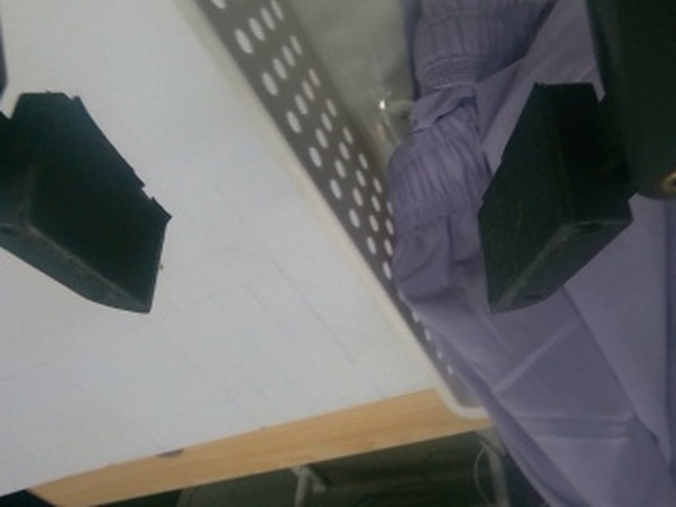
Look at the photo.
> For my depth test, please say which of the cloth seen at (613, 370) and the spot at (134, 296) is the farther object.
the cloth seen at (613, 370)
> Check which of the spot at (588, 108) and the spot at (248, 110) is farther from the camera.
the spot at (248, 110)
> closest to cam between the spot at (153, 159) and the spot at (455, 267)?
the spot at (455, 267)
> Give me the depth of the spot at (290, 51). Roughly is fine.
0.18 meters
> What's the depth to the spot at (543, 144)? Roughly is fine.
0.07 meters
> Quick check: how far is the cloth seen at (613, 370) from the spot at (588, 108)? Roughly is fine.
0.09 meters
